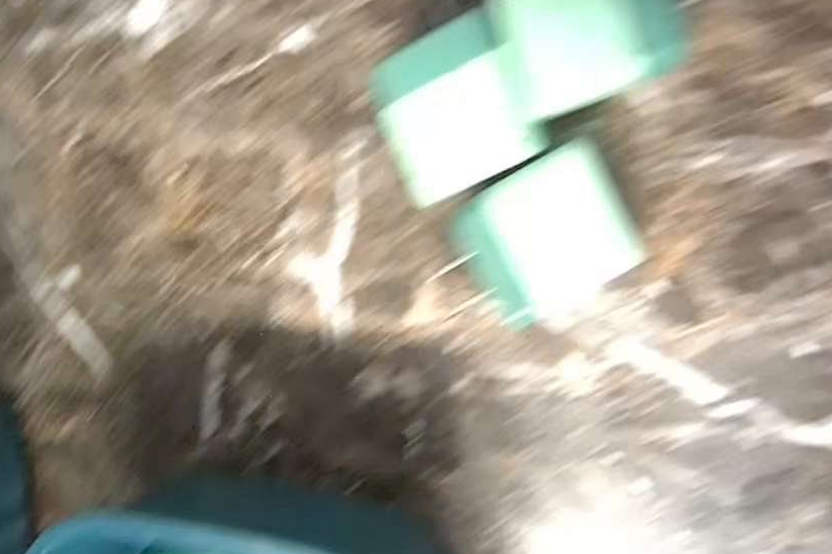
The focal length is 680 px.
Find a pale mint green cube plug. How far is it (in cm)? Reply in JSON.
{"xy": [458, 135], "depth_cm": 21.3}
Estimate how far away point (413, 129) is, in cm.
21.7
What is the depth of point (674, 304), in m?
0.22
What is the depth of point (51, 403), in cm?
31.4
